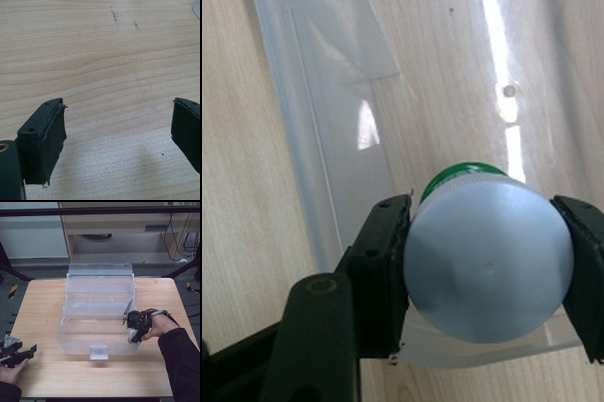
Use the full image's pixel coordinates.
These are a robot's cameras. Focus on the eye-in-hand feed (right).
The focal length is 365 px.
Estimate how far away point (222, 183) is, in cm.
18.7
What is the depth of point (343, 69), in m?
0.179
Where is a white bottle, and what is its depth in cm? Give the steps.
Position in the image: (486, 255)
Opposite edges: (449, 335), (524, 184)
Span in pixels = √((524 - 449)² + (335 - 184)²) = 169 px
Real span ≈ 4.0 cm
Depth = focal length · real span / span in pixels = 365 · 4.0 / 169 = 8.6 cm
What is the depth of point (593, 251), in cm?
7.8
